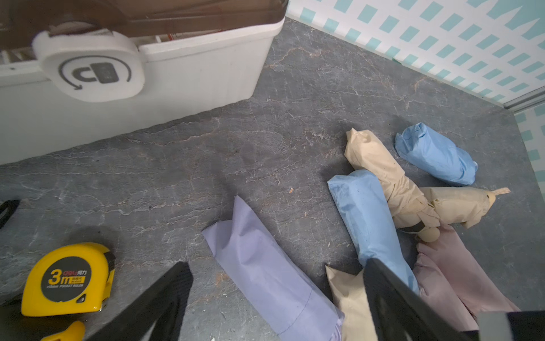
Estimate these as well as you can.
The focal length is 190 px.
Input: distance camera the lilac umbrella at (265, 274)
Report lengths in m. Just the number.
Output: 0.191
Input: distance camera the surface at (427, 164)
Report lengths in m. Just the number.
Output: 0.354
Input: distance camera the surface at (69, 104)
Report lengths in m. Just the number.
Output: 0.143
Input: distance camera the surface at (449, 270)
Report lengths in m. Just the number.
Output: 0.286
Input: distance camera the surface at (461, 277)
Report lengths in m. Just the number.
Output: 0.284
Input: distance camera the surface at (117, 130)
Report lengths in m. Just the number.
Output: 0.208
